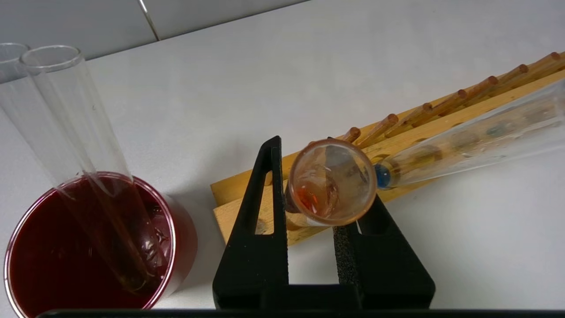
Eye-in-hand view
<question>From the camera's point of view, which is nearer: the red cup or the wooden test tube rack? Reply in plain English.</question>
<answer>The red cup, by the look of it.</answer>
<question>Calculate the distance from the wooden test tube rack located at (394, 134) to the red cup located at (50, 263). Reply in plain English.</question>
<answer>It comes to 224 mm.</answer>
